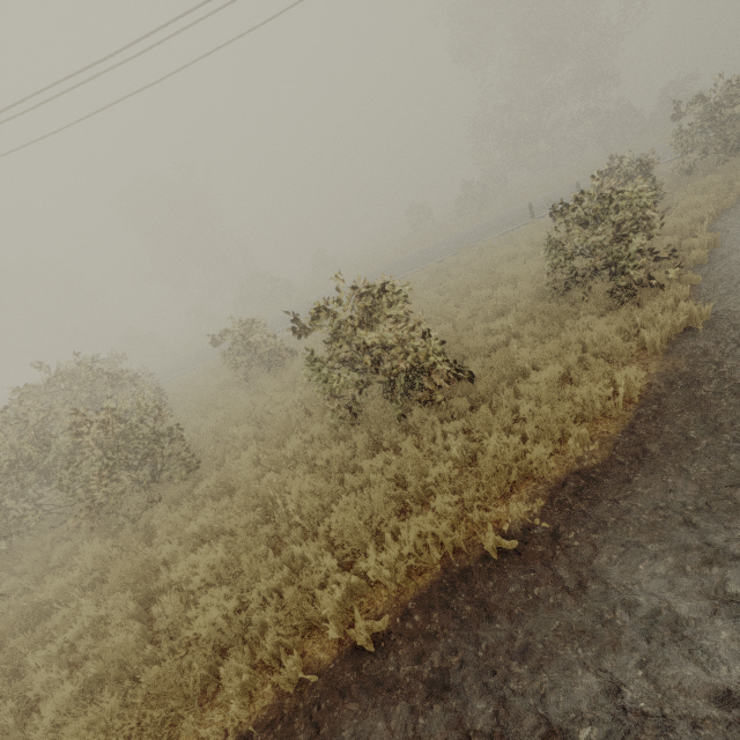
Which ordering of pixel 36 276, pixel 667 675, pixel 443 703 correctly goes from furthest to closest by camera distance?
pixel 36 276 > pixel 443 703 > pixel 667 675

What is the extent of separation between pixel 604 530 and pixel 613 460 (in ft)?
3.48

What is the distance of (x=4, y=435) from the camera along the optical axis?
354 inches

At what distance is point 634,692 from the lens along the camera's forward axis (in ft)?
9.21

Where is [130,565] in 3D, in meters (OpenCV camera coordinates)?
(-3.65, 2.98, 5.63)

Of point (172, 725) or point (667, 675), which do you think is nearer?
point (667, 675)

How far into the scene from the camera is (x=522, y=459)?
5.01 metres

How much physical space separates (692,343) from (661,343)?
1.26ft

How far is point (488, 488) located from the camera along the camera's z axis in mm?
4598

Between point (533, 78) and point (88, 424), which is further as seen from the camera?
point (533, 78)

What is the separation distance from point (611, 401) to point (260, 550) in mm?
5311

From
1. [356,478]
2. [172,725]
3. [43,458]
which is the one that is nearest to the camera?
[172,725]

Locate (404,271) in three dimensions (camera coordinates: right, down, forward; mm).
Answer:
(1958, -5674, 21234)

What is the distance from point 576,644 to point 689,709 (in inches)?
29.5

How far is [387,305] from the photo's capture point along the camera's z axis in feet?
21.1

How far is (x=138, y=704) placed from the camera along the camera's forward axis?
356 centimetres

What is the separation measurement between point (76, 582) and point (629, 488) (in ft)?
28.1

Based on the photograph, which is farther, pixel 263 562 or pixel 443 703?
pixel 263 562

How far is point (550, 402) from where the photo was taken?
5184mm

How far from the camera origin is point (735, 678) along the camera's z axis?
2.66 metres
